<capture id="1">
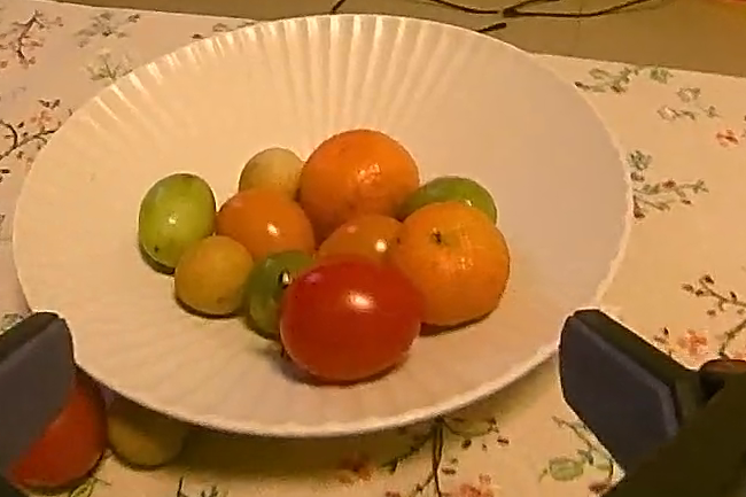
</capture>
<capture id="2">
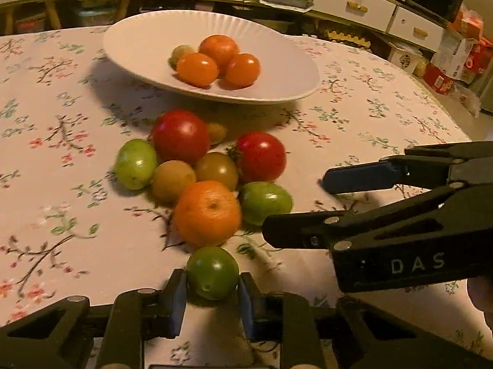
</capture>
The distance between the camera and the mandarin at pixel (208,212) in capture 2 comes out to 17 cm.
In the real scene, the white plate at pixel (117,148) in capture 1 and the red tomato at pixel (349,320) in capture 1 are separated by 14 cm, point to point.
